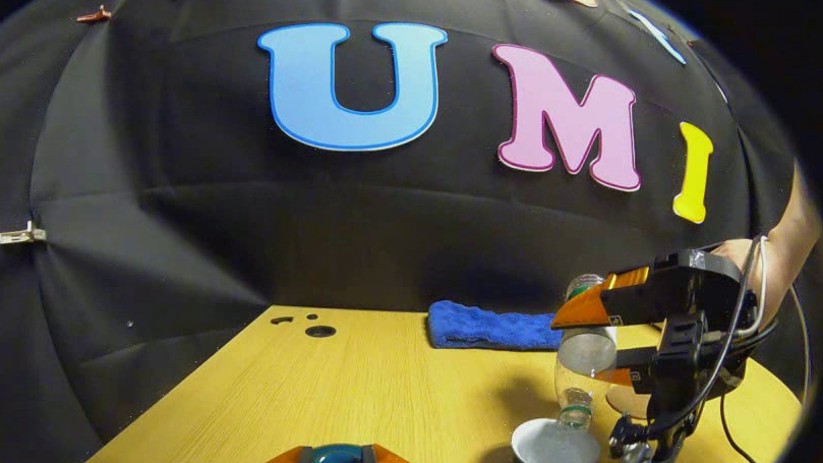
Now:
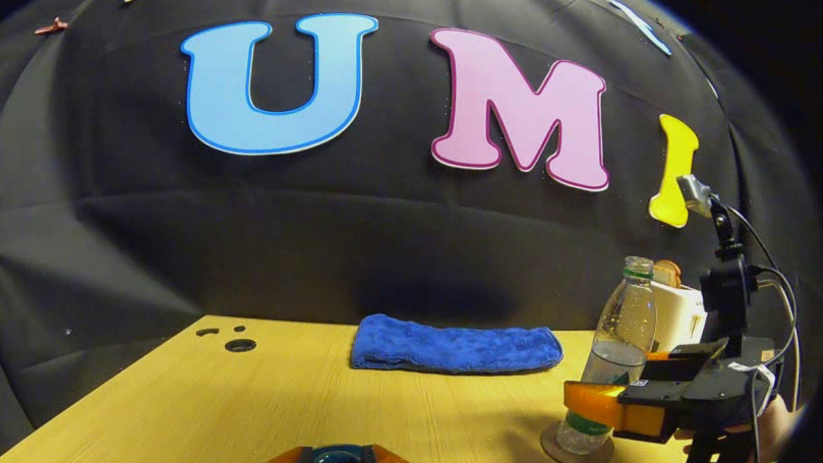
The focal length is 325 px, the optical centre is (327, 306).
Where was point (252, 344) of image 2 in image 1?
[332, 330]
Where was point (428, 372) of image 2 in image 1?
[501, 350]
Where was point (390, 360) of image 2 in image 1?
[469, 339]
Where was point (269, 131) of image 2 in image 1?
[355, 129]
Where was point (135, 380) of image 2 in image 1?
[227, 364]
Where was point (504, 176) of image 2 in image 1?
[556, 178]
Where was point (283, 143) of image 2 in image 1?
[368, 141]
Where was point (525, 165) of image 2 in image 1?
[573, 168]
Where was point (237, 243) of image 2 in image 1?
[316, 234]
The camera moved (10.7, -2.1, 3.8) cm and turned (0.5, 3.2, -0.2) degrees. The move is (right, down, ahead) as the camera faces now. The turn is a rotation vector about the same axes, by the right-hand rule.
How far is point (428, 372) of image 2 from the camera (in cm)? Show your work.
In image 1: (501, 350)
Lens distortion: too large to triangulate
Depth by eye ~ 44.6 cm
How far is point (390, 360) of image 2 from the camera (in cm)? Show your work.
In image 1: (469, 339)
Lens distortion: too large to triangulate
Depth by eye ~ 45.5 cm
